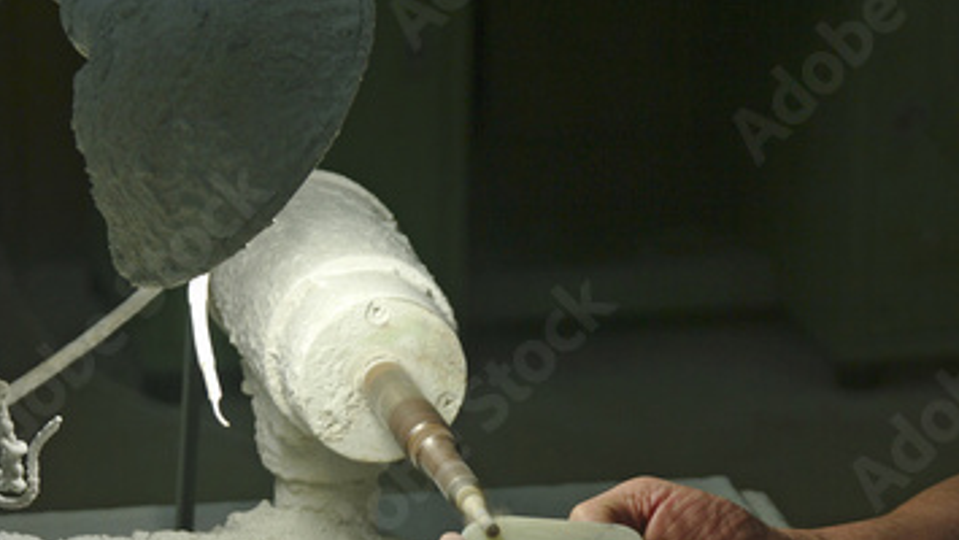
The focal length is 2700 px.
measured depth of the point at 895,133	1.47 m.
camera depth of the metal tool shaft	1.16 m.
the metal tool shaft at 428,441 to the point at 895,133 straight line	0.43 m.
the point at 12,33 z distance from camera	1.31 m.
Distance (the point at 830,133, the point at 649,268)	0.13 m.
depth reading for the point at 649,268	1.52 m.
range to the point at 830,133	1.49 m.
